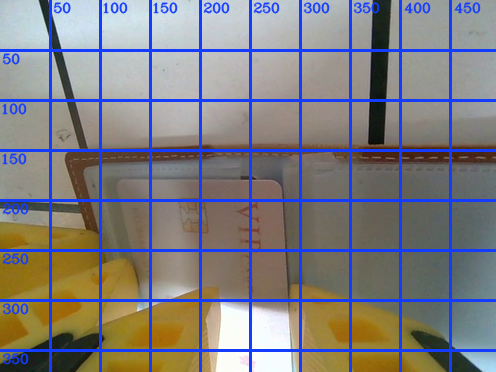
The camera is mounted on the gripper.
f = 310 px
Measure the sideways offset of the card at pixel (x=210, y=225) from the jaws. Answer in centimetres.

About 1.3 centimetres to the left.

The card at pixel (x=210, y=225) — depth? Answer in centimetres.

I'd say 9.2 centimetres.

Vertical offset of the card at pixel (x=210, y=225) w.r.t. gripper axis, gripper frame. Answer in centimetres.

Moving 2.1 centimetres up aligns it.

